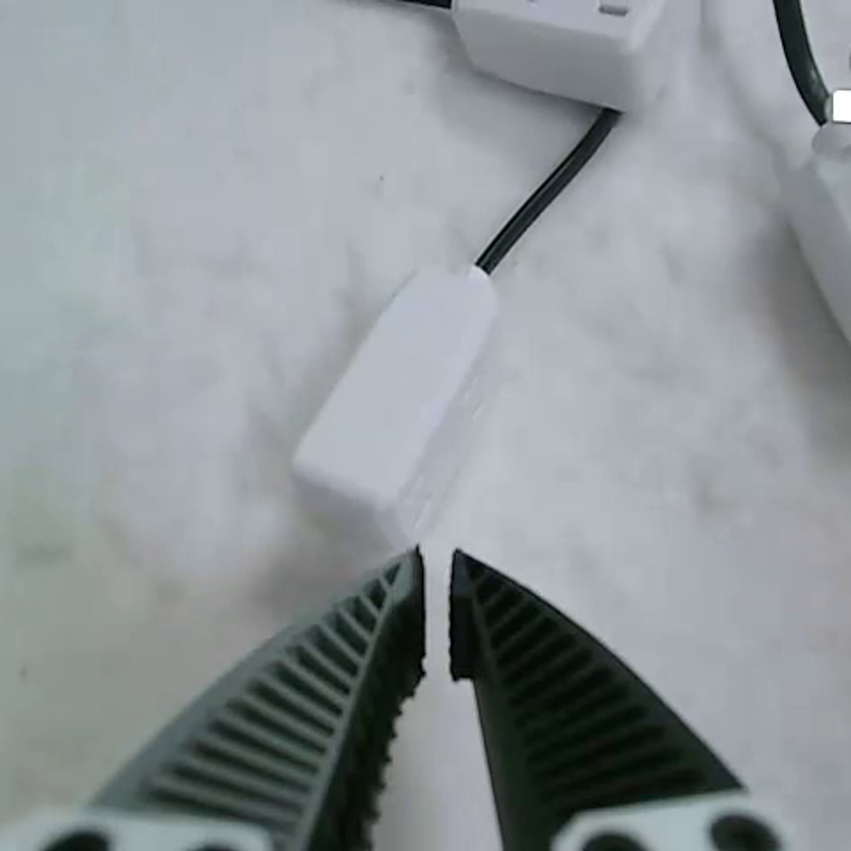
### Camera distance of the plug near x=382, y=452?
13.1 centimetres

### Measure longest side of the plug near x=382, y=452.
5.3 centimetres

